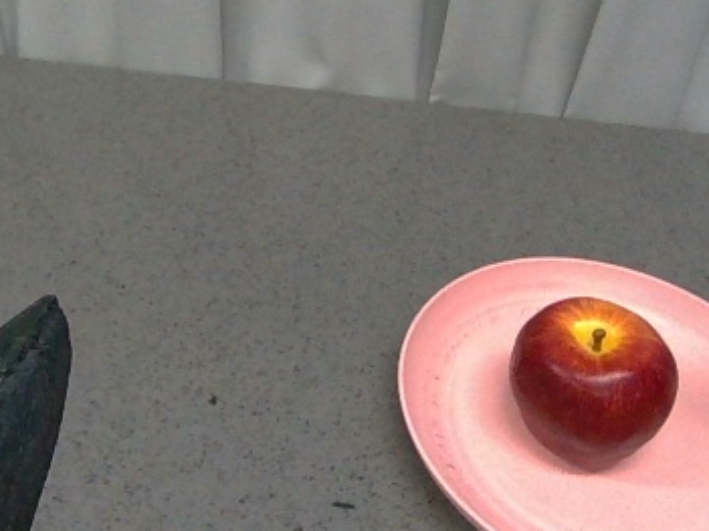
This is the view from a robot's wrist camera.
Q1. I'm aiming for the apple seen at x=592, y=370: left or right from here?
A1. right

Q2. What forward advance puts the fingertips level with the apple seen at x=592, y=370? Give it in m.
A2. about 0.210 m

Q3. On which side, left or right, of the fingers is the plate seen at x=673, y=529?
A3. right

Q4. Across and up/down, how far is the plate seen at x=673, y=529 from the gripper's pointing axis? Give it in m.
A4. right: 0.162 m, down: 0.280 m

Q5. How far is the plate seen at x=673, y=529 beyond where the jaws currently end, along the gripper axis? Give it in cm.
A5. about 17.6 cm

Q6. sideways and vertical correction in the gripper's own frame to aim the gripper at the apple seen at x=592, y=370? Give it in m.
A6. right: 0.119 m, down: 0.206 m

